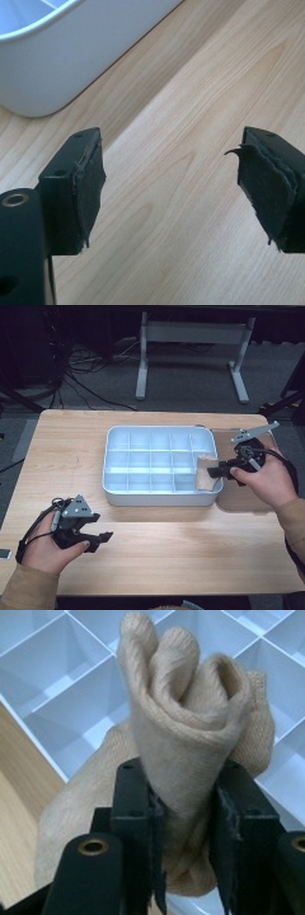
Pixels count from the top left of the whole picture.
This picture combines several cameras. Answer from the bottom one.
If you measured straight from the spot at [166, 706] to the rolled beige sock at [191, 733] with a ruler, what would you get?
0.008m
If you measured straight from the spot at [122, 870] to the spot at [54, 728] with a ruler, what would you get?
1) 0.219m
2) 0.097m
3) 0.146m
1
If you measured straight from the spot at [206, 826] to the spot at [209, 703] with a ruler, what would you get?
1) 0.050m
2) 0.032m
2
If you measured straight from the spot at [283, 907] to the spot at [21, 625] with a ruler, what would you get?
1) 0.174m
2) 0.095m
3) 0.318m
3
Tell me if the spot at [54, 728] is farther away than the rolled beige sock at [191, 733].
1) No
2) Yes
2
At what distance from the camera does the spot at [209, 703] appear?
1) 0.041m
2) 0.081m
2
